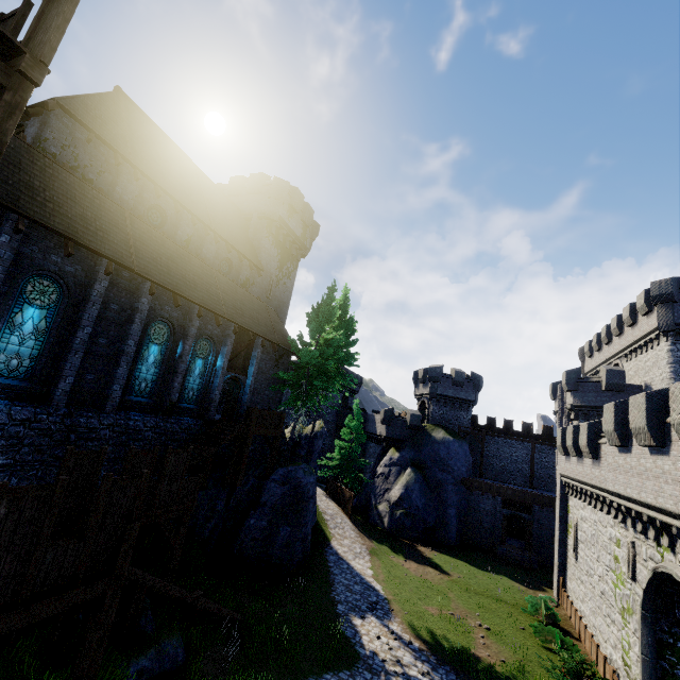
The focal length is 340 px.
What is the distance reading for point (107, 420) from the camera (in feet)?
45.5

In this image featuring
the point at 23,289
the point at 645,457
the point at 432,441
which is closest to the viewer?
the point at 23,289

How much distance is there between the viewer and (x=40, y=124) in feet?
47.5

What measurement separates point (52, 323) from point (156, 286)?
4560 mm

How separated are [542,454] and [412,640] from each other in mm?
29295

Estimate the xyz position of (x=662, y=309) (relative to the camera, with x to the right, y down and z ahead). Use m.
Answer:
(23.98, -2.25, 25.28)

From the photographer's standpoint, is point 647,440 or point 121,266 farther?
point 121,266

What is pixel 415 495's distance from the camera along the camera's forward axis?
3259 centimetres

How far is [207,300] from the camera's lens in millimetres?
18891

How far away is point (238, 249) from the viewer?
81.9 feet

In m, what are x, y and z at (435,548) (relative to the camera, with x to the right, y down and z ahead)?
(8.16, 17.92, 29.19)

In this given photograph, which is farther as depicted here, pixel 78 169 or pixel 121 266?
pixel 78 169

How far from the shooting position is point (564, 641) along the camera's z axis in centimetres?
1753

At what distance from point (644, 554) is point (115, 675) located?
18.1 m

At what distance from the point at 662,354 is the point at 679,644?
2056 cm

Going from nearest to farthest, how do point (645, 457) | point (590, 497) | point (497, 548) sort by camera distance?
point (645, 457) < point (590, 497) < point (497, 548)

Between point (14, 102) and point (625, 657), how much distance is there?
1002 inches

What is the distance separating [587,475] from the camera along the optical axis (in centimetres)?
1897

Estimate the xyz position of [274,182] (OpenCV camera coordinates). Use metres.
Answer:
(-5.51, -13.30, 28.66)

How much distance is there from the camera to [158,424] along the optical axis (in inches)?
637

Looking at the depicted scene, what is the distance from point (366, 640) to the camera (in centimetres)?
1541

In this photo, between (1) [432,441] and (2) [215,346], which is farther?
(1) [432,441]

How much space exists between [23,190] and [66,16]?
7.93 metres
